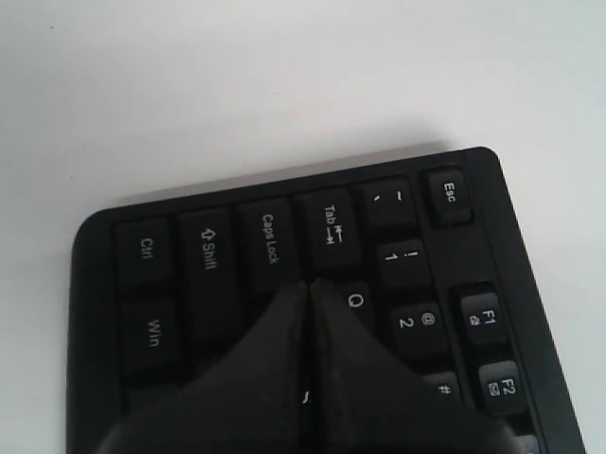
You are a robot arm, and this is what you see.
**Question:** Depth-wise, pixel x=65, y=432 or pixel x=576, y=105: which comes first?
**Answer:** Pixel x=65, y=432.

**Question:** Could you tell me how far apart pixel x=455, y=207 and pixel x=65, y=432 really are?
**Answer:** 139 mm.

**Question:** Give the depth of pixel x=260, y=167 relative to the camera.
**Answer:** 170 mm.

**Question:** Could you estimate how far pixel x=455, y=207 is from the camera?
**Answer:** 144 mm.

**Question:** How much distance lies between pixel x=187, y=55 and pixel x=171, y=317, point to point?
**Answer:** 102 mm.

**Question:** Compute the depth of pixel x=187, y=55 in camera coordinates.
**Answer:** 182 mm.

**Question:** From where this photo was taken, how far away is pixel x=171, y=317?
**Answer:** 136 mm.

